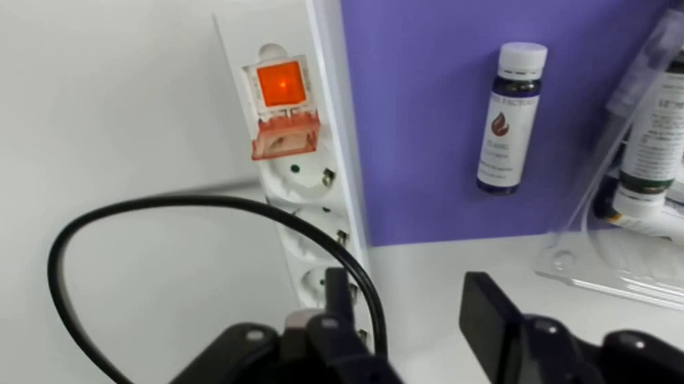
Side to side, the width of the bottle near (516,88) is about 2.4 centimetres.
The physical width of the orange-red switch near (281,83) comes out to 2.2 centimetres.
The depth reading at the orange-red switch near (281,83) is 24.8 centimetres.
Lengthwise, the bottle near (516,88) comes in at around 8.0 centimetres.
